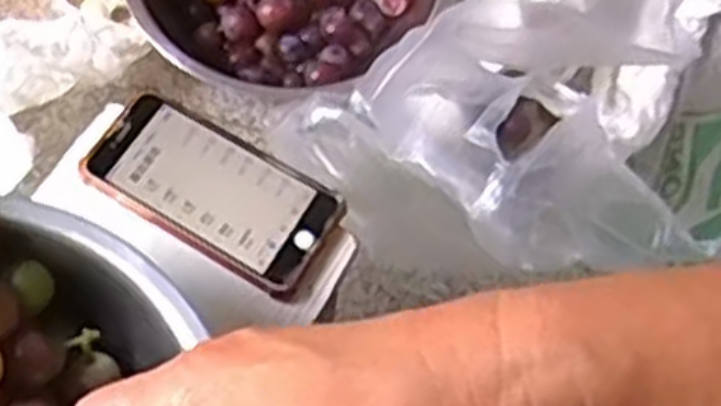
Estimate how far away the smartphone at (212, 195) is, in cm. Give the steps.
Edges: (110, 128), (318, 253)
True size across the line of sight ≈ 13.4 cm
Size in the image = √((318 − 110)² + (253 − 128)²) = 243 px
Focal length ≈ 1040 px
Distance = focal length × true size / size in the image = 1040 × 13.4 / 243 = 57.3 cm
